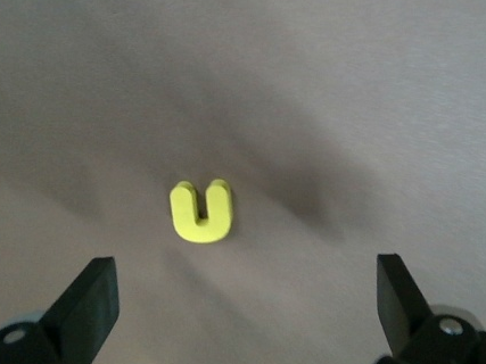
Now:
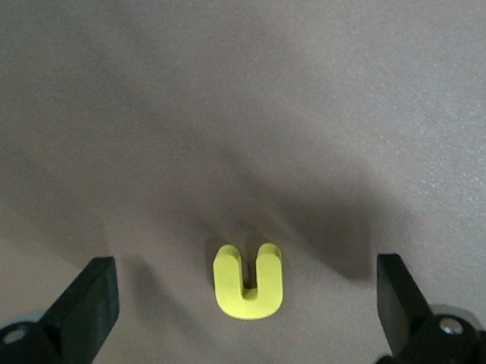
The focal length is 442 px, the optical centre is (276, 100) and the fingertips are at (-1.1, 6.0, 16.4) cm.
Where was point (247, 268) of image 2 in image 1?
[200, 199]
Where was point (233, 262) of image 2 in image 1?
[188, 194]
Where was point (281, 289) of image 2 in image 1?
[229, 216]
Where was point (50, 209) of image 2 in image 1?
[36, 154]
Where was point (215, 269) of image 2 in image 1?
[172, 199]
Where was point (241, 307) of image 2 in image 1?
[195, 232]
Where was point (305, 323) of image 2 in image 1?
[252, 247]
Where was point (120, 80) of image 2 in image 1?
[109, 45]
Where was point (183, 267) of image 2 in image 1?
[147, 198]
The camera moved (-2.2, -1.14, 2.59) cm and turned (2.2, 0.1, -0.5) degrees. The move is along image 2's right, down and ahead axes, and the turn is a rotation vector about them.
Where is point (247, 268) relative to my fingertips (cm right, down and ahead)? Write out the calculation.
Match in image 1: (200, 199)
Lens distortion: small
Without the rotation = (200, 199) rotated by (-2.2, -0.1, 0.5) degrees = (198, 216)
Parallax in y = 216 - 268 = -52 px
Pixels from centre = 216 - 100 = 116 px
Depth = (focal length * move down - pixels from centre * move ahead) / parallax = (442 * (-1.14) - 116 * 2.59) / (-52) = (-503.88 - 300.44) / (-52) = -804.32 / (-52) = 15.5 cm
Right of the camera = (x - centre x) * depth / focal length = (247 - 276) * 15.5 / 442 = -1.0 cm
Down from the camera = (y - centre y) * depth / focal length = (268 - 100) * 15.5 / 442 = 5.9 cm
From the fingertips = (right, down, depth) - fingertips = (-1.0, 5.9, 15.5) - (-1.1, 6.0, 16.4) = (0.1, -0.1, -0.9) cm
If I closed now, would that point be between the fingertips? yes
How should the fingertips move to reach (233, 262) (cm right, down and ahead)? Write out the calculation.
Match in image 1: (188, 194)
Lens distortion: small
Without the rotation = (188, 194) rotated by (-2.2, -0.1, 0.5) degrees = (186, 211)
Parallax in y = 211 - 262 = -51 px
Pixels from centre = 211 - 100 = 111 px
Depth = (focal length * move down - pixels from centre * move ahead) / parallax = (442 * (-1.14) - 111 * 2.59) / (-51) = (-503.88 - 287.49) / (-51) = -791.37 / (-51) = 15.5 cm
Right of the camera = (x - centre x) * depth / focal length = (233 - 276) * 15.5 / 442 = -1.5 cm
Down from the camera = (y - centre y) * depth / focal length = (262 - 100) * 15.5 / 442 = 5.7 cm
From the fingertips = (right, down, depth) - fingertips = (-1.5, 5.7, 15.5) - (-1.1, 6.0, 16.4) = (-0.4, -0.3, -0.9) cm
If I closed now, would that point be between the fingertips? yes
